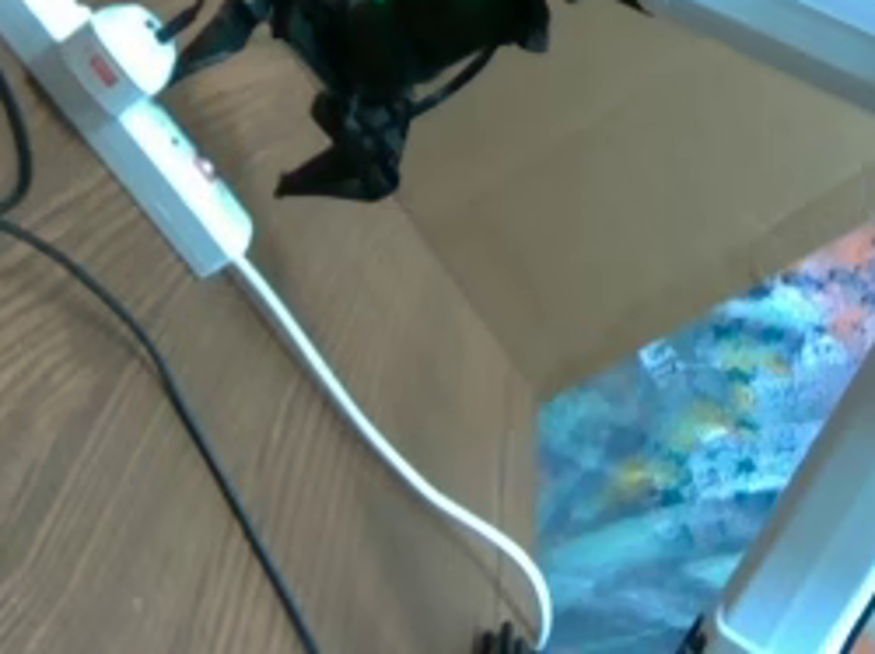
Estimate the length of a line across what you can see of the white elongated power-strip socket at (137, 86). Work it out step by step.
Real size: about 6.3 cm
Endpoints: (82, 132), (174, 57)
Size in the image = sqrt((174 - 82)^2 + (132 - 57)^2) = 119 px
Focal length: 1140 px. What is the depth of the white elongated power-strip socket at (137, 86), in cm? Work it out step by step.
Depth = focal length * real size / size in the image = 1140 * 6.3 / 119 = 60.4 cm
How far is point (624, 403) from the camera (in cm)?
112.3
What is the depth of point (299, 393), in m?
0.665
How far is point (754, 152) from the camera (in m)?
1.006
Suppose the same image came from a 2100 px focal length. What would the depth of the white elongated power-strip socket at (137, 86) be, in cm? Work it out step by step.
Depth = focal length * real size / size in the image = 2100 * 6.3 / 119 = 111.2 cm
